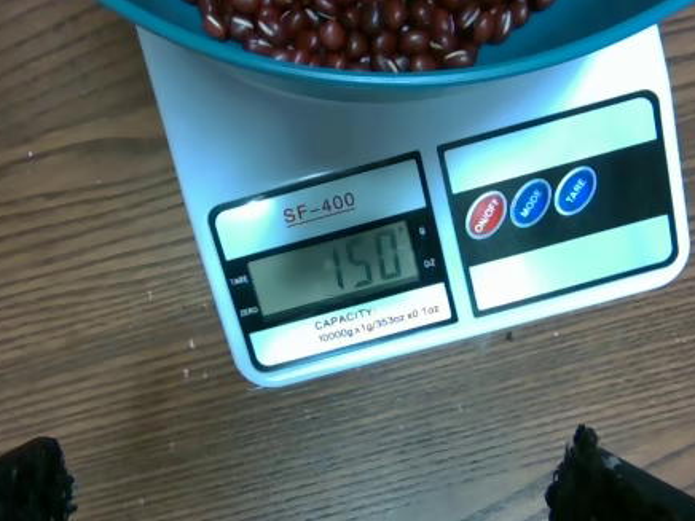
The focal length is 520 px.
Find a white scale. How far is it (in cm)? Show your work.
Location: (413, 223)
Edges: (188, 214), (669, 89)
Size in the image = √((669 - 188)² + (214 - 89)²) = 497 px
Actual size ≈ 15.2 cm
Distance from the camera = focal length × actual size / size in the image = 520 × 15.2 / 497 = 15.9 cm
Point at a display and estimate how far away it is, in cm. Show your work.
Location: (364, 262)
Edges: (258, 291), (411, 250)
Size in the image = √((411 - 258)² + (291 - 250)²) = 158 px
Actual size ≈ 5.1 cm
Distance from the camera = focal length × actual size / size in the image = 520 × 5.1 / 158 = 16.8 cm
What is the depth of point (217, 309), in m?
0.168
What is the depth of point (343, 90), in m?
0.084
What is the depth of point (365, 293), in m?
0.166
